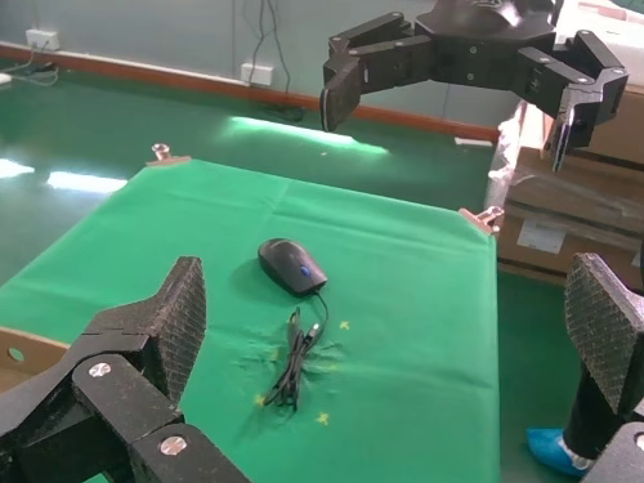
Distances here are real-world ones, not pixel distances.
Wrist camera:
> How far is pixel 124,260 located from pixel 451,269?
approximately 0.417 meters
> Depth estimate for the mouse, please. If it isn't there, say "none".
approximately 0.689 meters
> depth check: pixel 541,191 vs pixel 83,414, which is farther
pixel 541,191
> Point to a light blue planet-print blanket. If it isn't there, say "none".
none
